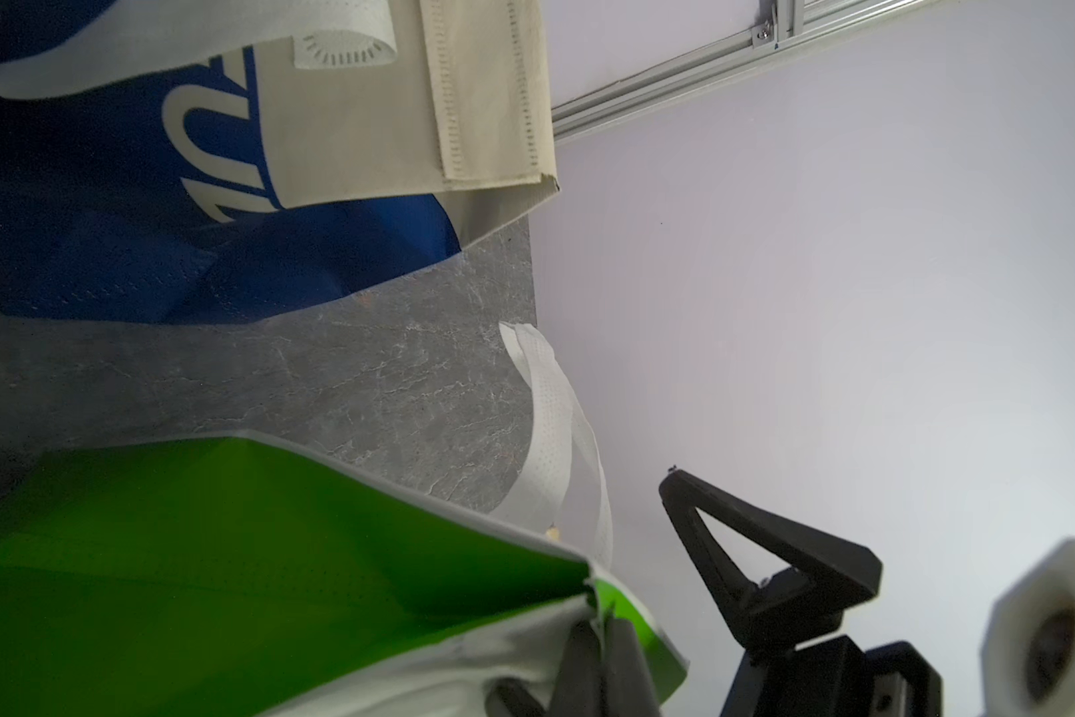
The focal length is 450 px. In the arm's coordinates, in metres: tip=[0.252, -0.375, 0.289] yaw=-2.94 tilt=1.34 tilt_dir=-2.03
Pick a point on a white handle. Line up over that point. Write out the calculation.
White handle: at (142, 37)
Where the gripper would land: (589, 647)
Offset right in the picture ≈ -0.074 m
Offset up in the picture ≈ 0.144 m
Picture right, in the arm's axes = (cos(yaw), sin(yaw)) = (cos(-2.94), sin(-2.94)) = (-0.980, -0.200)
Picture up, in the arm's axes = (-sin(yaw), cos(yaw)) = (0.200, -0.980)
Move = offset right * picture right + offset up * picture up = -0.074 * (-0.980, -0.200) + 0.144 * (0.200, -0.980) = (0.101, -0.126) m
Target = tip + move = (0.252, -0.375) + (0.101, -0.126) = (0.353, -0.501) m
Distance to move = sqrt(0.101^2 + (-0.126)^2) = 0.161 m
Already lined up (within 0.02 m)? 0.161 >= 0.02, so no
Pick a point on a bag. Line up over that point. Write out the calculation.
Bag: at (244, 184)
Where the gripper would land: (589, 647)
Offset right in the picture ≈ -0.043 m
Offset up in the picture ≈ 0.120 m
Picture right, in the arm's axes = (cos(yaw), sin(yaw)) = (cos(-2.94), sin(-2.94)) = (-0.980, -0.200)
Picture up, in the arm's axes = (-sin(yaw), cos(yaw)) = (0.200, -0.980)
Move = offset right * picture right + offset up * picture up = -0.043 * (-0.980, -0.200) + 0.120 * (0.200, -0.980) = (0.066, -0.109) m
Target = tip + move = (0.252, -0.375) + (0.066, -0.109) = (0.318, -0.484) m
Distance to move = sqrt(0.066^2 + (-0.109)^2) = 0.127 m
Already lined up (within 0.02 m)? 0.127 >= 0.02, so no
